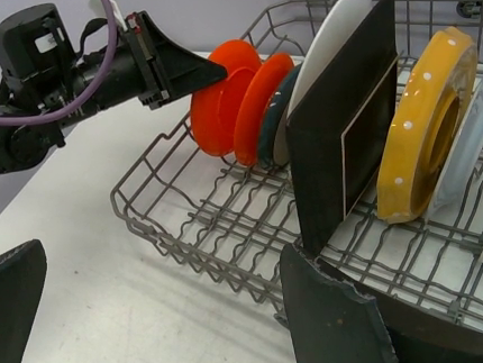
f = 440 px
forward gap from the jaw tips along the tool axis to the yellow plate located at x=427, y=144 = 0.20 m
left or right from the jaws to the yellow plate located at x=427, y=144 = right
